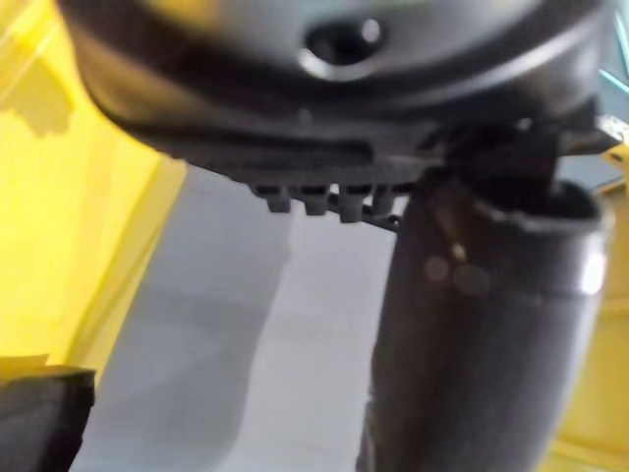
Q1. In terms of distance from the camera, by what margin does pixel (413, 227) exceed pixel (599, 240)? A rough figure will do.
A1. Taking pixel (599, 240) as the reference, pixel (413, 227) is farther away by 2 centimetres.

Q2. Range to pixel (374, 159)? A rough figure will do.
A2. Pixel (374, 159) has a depth from the camera of 6 centimetres.

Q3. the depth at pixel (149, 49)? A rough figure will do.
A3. The camera sees pixel (149, 49) at a depth of 4 centimetres.

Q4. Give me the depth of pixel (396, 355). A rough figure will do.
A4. Seen from the camera, pixel (396, 355) lies at a depth of 6 centimetres.

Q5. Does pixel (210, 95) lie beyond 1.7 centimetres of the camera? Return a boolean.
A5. true

